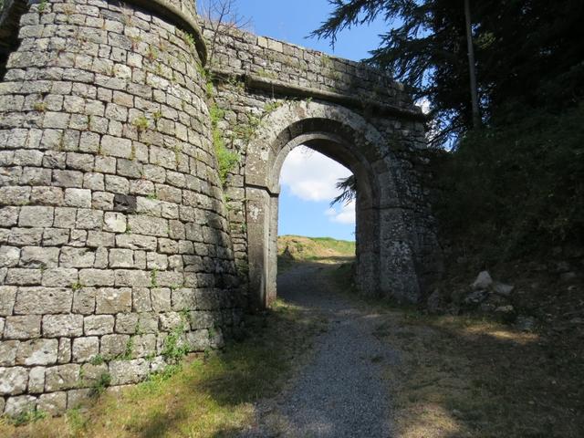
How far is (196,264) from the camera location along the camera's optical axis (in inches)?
178

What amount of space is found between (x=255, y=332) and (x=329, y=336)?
1.09 metres

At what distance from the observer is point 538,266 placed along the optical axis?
5648 millimetres

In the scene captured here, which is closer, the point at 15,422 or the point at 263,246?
the point at 15,422

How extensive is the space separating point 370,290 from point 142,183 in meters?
5.37

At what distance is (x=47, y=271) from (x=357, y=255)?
21.0 ft

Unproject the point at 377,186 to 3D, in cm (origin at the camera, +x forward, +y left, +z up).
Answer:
(810, -189, 72)

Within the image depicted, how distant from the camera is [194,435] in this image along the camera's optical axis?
3008 millimetres

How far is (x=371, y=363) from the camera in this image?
14.3 feet

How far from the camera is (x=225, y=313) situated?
4.75 meters

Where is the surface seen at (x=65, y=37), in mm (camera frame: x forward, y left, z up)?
(4543, 2812, 2246)

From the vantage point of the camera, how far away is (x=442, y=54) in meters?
9.53

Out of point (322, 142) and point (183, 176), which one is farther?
point (322, 142)

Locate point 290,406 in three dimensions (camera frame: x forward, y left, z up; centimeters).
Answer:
(347, 1, -178)

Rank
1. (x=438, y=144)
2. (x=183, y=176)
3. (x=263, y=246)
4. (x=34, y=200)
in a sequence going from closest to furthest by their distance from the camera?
(x=34, y=200), (x=183, y=176), (x=263, y=246), (x=438, y=144)

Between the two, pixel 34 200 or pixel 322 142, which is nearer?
pixel 34 200

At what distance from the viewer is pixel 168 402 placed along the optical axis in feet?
11.3

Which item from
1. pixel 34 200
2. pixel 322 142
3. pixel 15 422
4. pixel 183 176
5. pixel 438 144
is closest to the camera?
pixel 15 422

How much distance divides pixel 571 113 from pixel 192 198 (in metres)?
6.20

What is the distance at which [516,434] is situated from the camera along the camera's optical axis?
2.81m

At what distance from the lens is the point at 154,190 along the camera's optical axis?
14.4ft

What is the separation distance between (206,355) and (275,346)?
1036 millimetres

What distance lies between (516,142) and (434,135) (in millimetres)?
3348
